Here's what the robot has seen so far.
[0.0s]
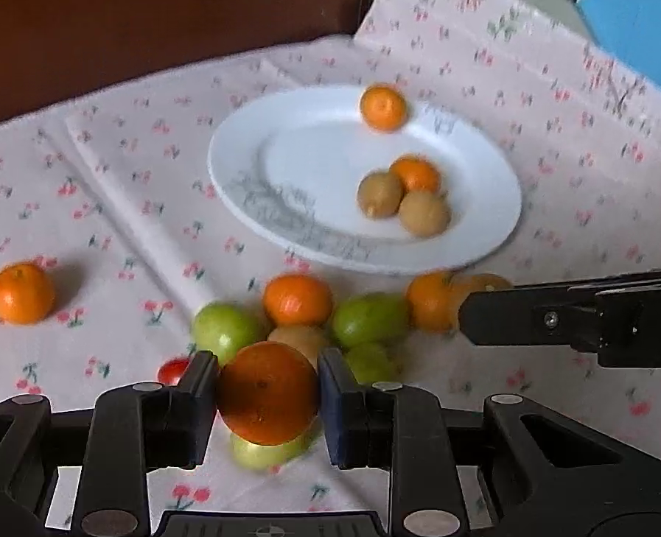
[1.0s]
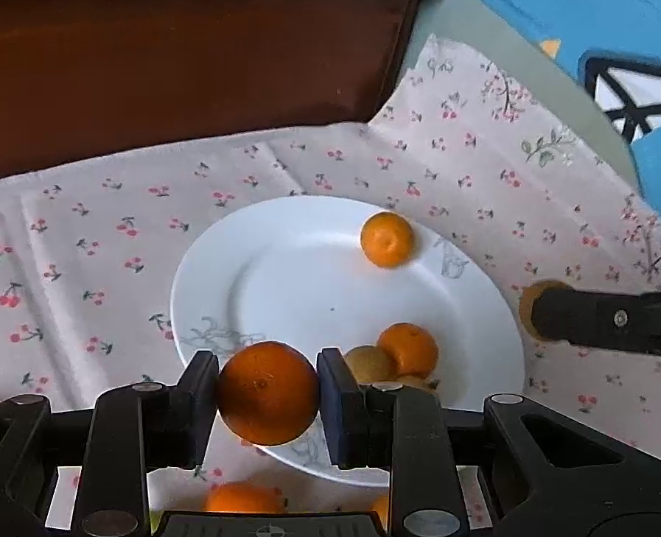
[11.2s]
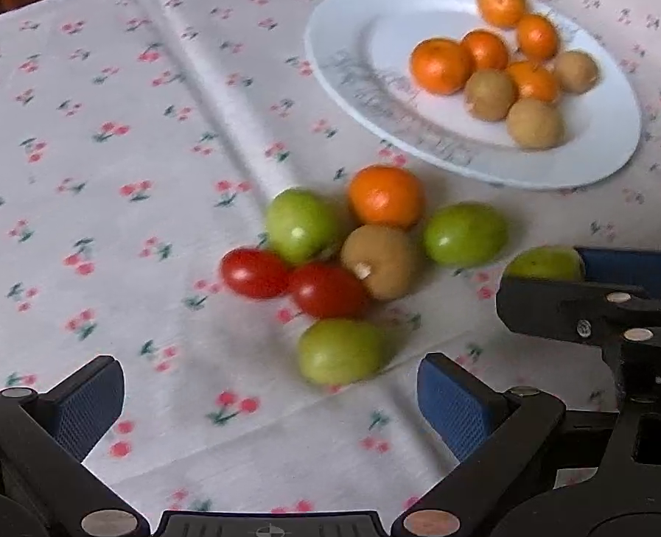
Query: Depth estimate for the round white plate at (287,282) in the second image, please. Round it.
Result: Approximately 13 inches
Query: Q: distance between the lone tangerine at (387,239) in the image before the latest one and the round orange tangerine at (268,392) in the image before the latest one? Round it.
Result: Approximately 9 inches
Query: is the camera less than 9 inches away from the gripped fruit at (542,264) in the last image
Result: Yes
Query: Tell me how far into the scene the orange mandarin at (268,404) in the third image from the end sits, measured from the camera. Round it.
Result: Approximately 5 inches
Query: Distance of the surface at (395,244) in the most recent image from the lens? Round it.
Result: Approximately 8 inches
